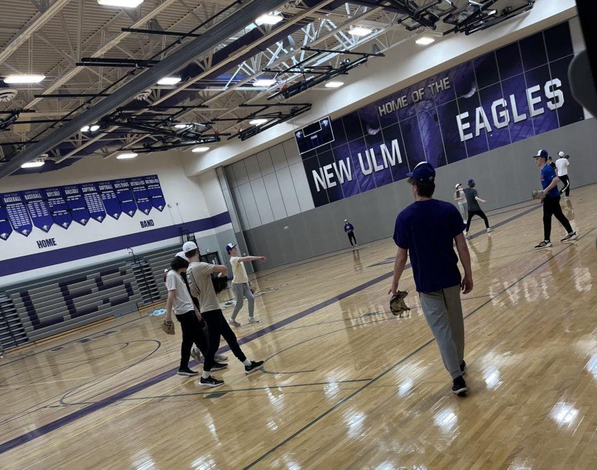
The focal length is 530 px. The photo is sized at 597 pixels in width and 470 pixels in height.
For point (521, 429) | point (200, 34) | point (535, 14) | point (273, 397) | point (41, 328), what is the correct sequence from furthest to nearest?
point (41, 328) > point (535, 14) > point (200, 34) > point (273, 397) > point (521, 429)

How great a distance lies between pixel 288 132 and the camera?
91.8ft

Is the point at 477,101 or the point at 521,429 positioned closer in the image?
the point at 521,429

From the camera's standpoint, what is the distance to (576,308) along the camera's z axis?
5.79 meters

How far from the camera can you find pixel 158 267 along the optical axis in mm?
28297

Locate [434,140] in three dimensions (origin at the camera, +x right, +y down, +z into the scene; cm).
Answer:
(641, -447, 2498)

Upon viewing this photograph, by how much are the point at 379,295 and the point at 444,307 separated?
6.12m

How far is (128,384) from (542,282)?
668 cm

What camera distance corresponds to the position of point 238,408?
18.9 feet

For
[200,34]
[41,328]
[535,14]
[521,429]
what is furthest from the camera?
[41,328]

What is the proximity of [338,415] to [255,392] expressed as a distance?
1.79m

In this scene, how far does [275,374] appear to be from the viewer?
6758mm

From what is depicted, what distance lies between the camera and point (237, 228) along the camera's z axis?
32594 mm

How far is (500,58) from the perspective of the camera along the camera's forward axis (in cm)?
2256

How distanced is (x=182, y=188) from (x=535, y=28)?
803 inches

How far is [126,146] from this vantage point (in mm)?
25688

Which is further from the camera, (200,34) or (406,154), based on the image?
(406,154)

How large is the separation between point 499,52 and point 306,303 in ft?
53.1

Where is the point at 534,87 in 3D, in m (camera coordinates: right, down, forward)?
(9.74, -6.07, 21.83)

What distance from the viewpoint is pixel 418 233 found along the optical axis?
4270 mm

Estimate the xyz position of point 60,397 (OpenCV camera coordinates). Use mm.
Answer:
(-4222, 2883, 9359)

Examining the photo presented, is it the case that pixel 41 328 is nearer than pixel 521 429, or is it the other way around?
pixel 521 429

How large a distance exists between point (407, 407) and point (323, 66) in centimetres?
2083
